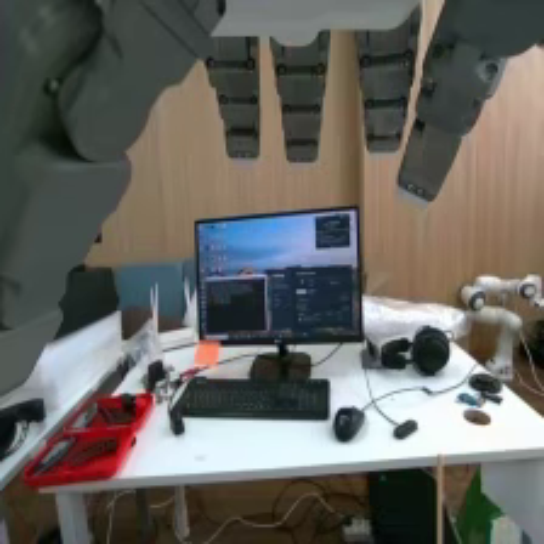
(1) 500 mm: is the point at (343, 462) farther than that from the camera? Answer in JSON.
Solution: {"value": true}
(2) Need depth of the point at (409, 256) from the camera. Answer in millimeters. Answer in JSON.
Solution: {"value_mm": 2567}
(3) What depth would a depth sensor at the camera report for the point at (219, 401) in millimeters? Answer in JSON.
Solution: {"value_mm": 951}
